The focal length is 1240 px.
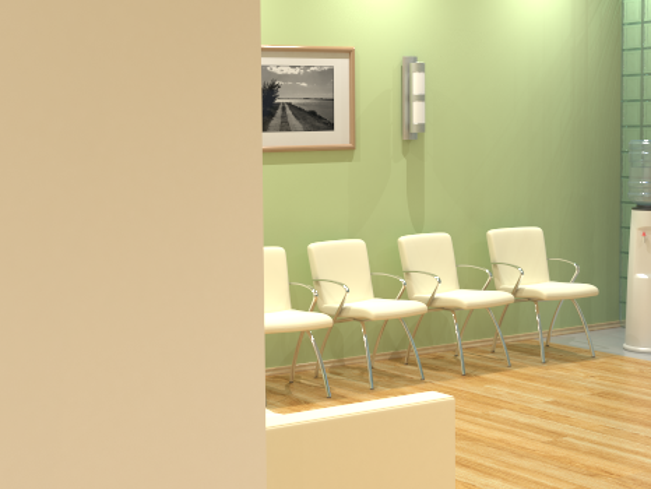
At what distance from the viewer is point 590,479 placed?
5911 mm

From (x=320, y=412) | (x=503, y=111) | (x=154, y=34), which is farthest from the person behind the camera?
(x=503, y=111)

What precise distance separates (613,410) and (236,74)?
4.81m

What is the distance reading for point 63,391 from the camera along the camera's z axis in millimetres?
2889

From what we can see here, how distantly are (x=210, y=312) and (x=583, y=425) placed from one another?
427 centimetres

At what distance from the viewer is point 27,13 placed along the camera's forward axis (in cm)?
276

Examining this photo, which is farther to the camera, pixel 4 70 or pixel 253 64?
pixel 253 64

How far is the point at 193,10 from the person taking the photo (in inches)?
119

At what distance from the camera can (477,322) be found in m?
9.35

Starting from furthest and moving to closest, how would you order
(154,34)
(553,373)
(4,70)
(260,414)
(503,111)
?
(503,111)
(553,373)
(260,414)
(154,34)
(4,70)

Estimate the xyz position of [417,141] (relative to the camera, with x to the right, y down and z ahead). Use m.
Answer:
(0.64, -0.73, 8.89)

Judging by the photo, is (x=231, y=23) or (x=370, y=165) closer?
(x=231, y=23)

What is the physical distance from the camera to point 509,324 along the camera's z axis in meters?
9.55

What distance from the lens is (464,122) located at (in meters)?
9.14

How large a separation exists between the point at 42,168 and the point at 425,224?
6.31m

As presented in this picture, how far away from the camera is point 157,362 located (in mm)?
3036

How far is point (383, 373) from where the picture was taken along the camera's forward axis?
8.34 meters

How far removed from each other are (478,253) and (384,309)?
1.66 m

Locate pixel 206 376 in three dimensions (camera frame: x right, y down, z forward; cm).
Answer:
(-30, 33, 313)

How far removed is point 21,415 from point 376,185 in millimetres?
6007

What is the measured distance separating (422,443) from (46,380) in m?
1.64

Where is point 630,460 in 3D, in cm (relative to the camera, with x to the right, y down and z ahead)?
(147, 105, 626)

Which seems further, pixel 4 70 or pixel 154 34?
pixel 154 34
